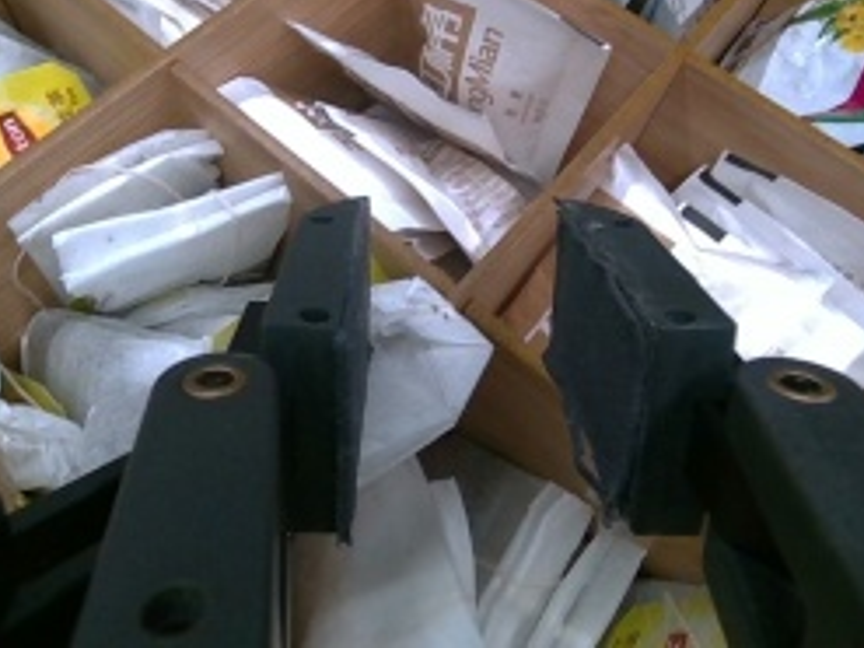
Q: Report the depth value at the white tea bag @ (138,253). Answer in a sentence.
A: Seen from the camera, the white tea bag @ (138,253) lies at a depth of 13cm.
